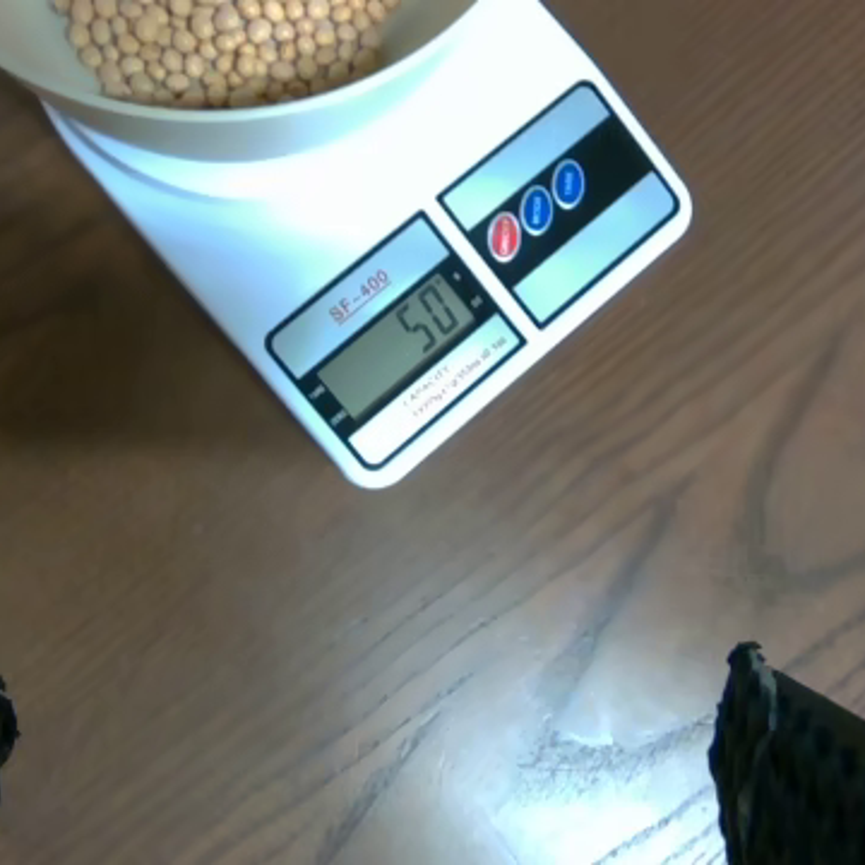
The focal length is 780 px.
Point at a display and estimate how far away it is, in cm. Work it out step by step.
Location: (414, 332)
Endpoints: (335, 394), (458, 298)
Span in pixels = √((458 - 335)² + (394 - 298)²) = 156 px
Actual span ≈ 5.1 cm
Depth = focal length × actual span / span in pixels = 780 × 5.1 / 156 = 25.5 cm
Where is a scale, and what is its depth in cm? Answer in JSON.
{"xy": [397, 260], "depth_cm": 25.2}
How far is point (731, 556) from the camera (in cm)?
27.1
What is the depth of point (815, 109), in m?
0.289
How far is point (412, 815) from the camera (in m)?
0.255
